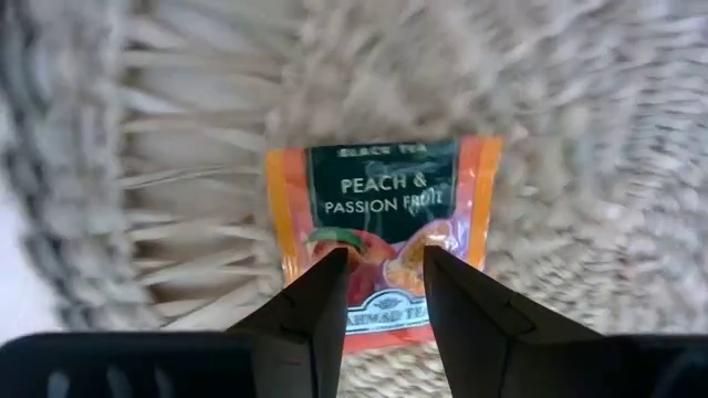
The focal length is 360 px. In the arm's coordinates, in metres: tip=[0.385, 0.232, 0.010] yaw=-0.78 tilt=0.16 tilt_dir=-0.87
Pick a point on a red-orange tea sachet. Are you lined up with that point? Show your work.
Red-orange tea sachet: pixel (382, 188)
Where the gripper would land: (389, 265)
Error right in the image ~ -0.003 m
Error up in the image ~ 0.025 m
Image right, in the arm's axes = (cos(yaw), sin(yaw)) = (cos(-0.78), sin(-0.78)) = (0.711, -0.703)
Image up, in the arm's axes = (-sin(yaw), cos(yaw)) = (0.703, 0.711)
Move = error right * image right + error up * image up = -0.003 * (0.711, -0.703) + 0.025 * (0.703, 0.711) = (0.015, 0.020) m
Goal = tip + move = (0.385, 0.232) + (0.015, 0.020) = (0.400, 0.252) m
Distance to move = sqrt(0.015**2 + 0.020**2) = 0.025 m
Lined up (within 0.02 m)? 0.025 >= 0.02, so no
